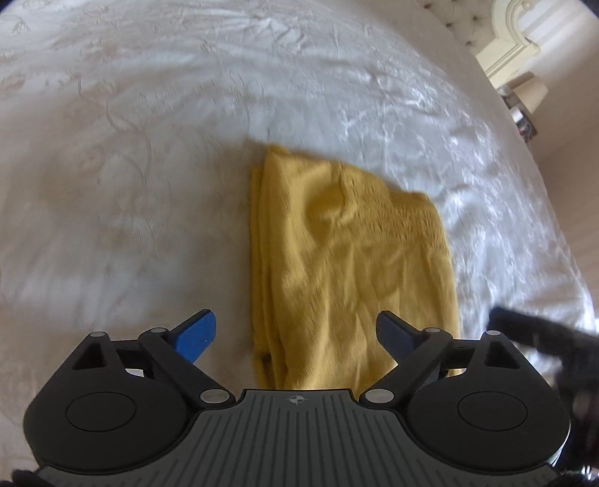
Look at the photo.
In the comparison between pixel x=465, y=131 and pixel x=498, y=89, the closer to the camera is pixel x=465, y=131.
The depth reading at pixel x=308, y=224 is 21 cm.
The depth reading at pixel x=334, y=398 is 6 cm.
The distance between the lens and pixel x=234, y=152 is 22 cm.
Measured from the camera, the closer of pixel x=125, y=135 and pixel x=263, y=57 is pixel x=125, y=135.
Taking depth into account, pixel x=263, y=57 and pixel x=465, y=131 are 51 cm apart.
